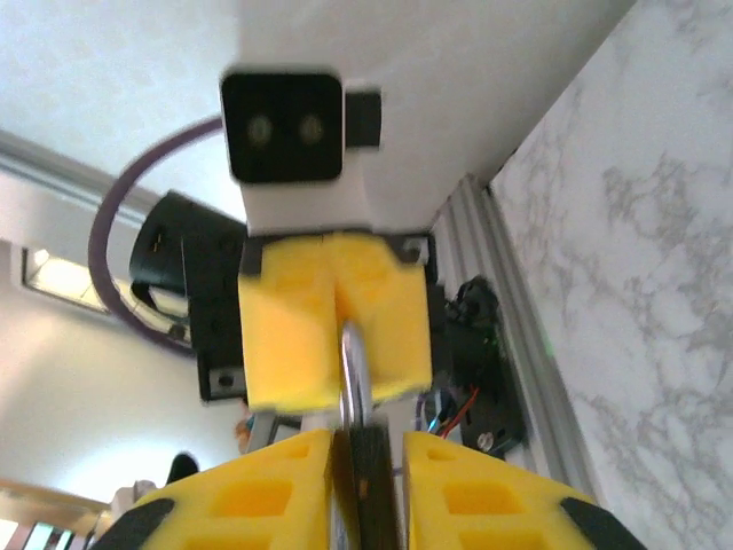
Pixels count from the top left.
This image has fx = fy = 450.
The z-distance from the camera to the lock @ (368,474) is 3.2 inches.
